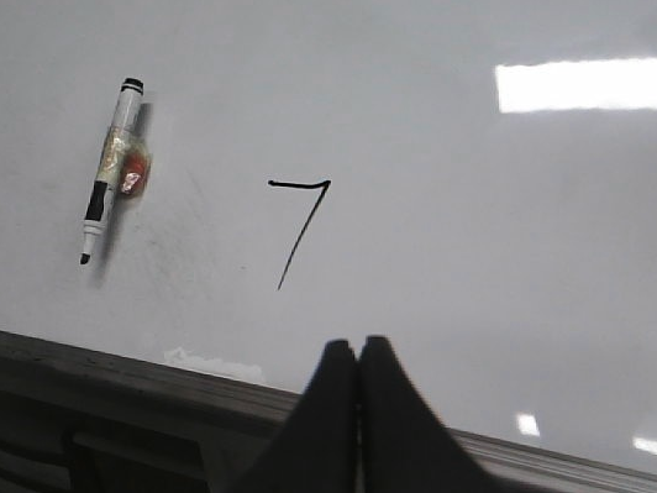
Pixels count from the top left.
How far does the camera sit from point (175, 177)?
Answer:
43 cm.
Please estimate how far point (445, 80) lies from point (175, 177).
Answer:
20 cm.
Is point (404, 391) in front of point (259, 192), as seen from the camera?
Answer:
Yep.
Tell me which of point (561, 283) and point (445, 80) sits nearer to the lens.
Answer:
Point (561, 283).
